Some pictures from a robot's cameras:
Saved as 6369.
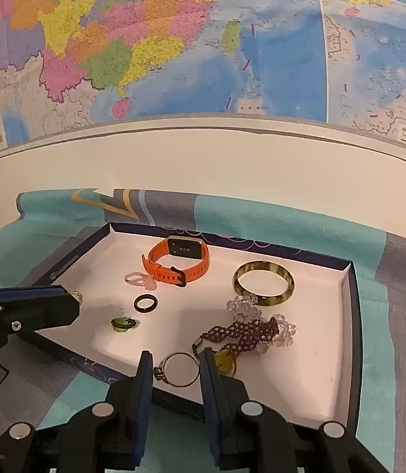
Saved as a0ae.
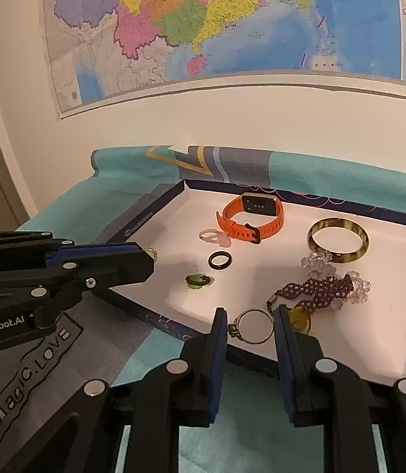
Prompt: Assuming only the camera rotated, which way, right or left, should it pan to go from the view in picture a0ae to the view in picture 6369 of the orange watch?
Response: Right.

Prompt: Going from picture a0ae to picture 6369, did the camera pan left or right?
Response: Right.

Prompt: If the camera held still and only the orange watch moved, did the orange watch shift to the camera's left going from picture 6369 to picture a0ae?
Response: No.

